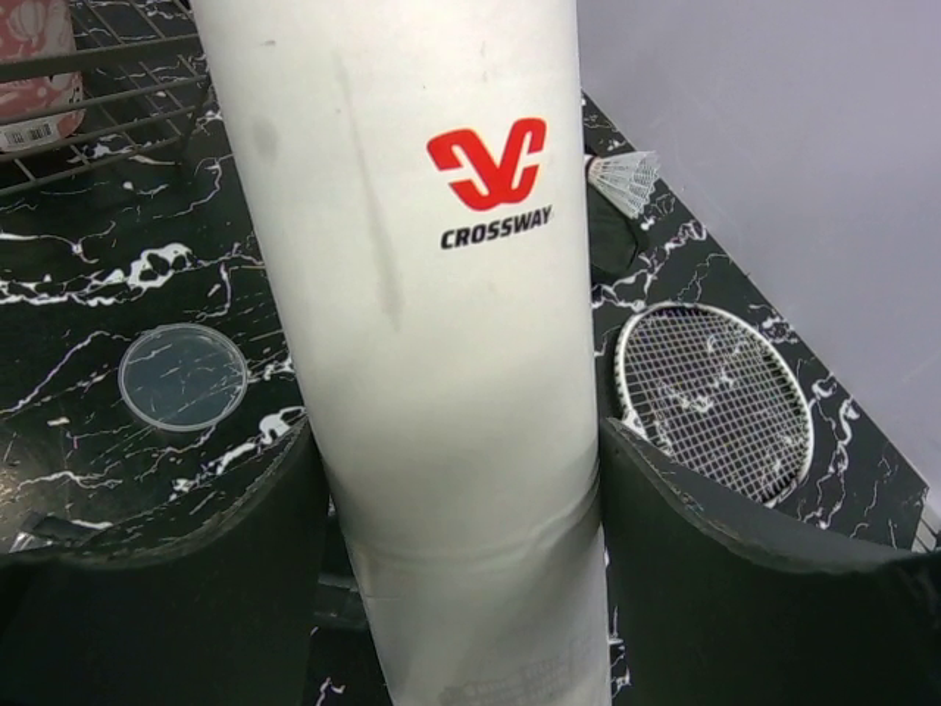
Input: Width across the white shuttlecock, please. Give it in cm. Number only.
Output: 5.7
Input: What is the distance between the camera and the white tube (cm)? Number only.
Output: 8.9
